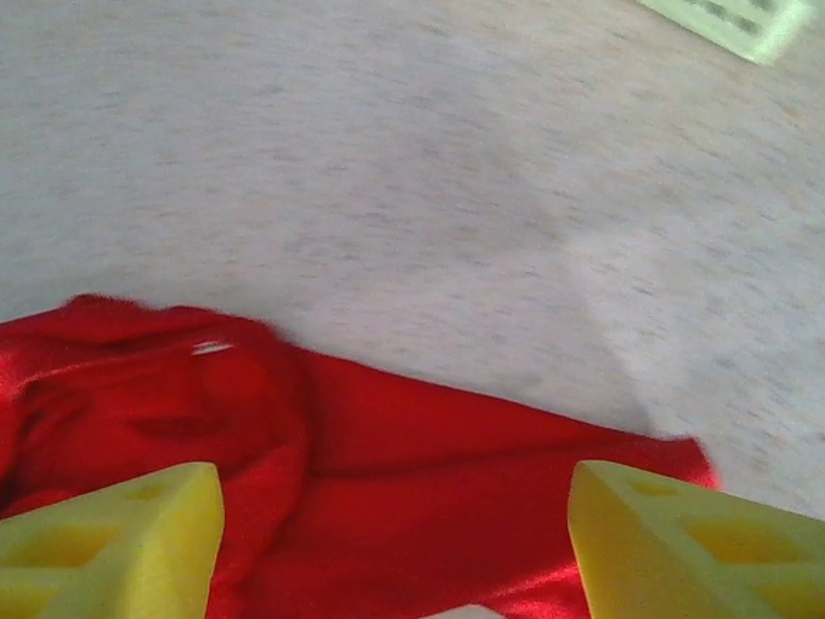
Sliding the camera sideways to get the small white tag @ x=211, y=349 out of the shot quickest, which way should it move, right or left? -> right
To come at the small white tag @ x=211, y=349 from its side facing the gripper, should you approach it from its left or right, in the camera's view? -> right
